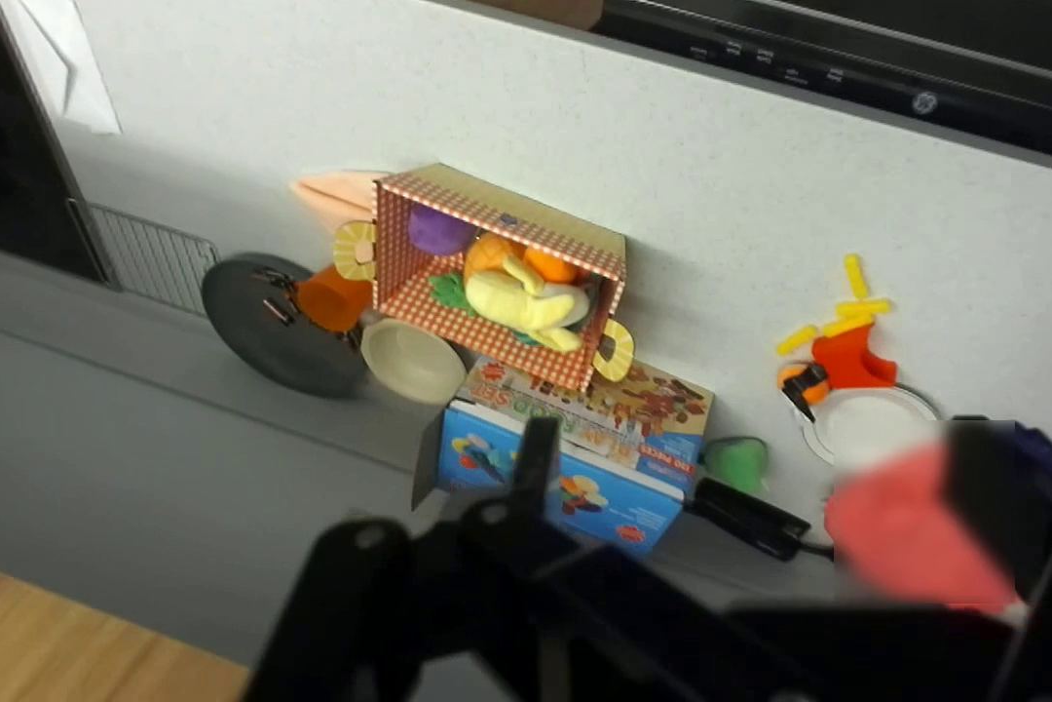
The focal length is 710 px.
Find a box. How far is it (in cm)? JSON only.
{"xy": [434, 186], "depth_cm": 73.5}
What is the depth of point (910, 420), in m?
0.808
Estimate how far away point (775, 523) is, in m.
0.980
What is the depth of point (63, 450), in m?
1.014
